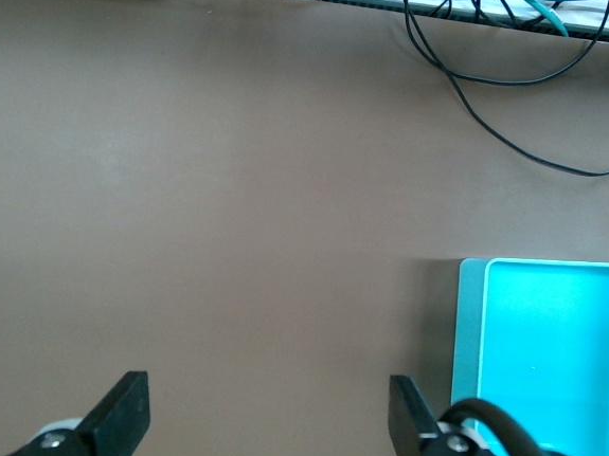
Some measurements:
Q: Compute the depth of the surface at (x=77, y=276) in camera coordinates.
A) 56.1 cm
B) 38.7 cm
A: A)
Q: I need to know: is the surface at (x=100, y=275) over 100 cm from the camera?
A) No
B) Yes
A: A)
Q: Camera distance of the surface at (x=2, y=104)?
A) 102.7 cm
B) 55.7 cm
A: B)
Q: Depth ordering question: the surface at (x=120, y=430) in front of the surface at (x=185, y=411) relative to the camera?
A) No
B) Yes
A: B)
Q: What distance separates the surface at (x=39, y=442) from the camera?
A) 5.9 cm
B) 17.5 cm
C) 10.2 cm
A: C)
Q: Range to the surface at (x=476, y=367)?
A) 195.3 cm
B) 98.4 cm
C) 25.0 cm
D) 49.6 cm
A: D)
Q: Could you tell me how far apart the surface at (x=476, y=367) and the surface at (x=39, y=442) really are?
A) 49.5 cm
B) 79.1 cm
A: A)
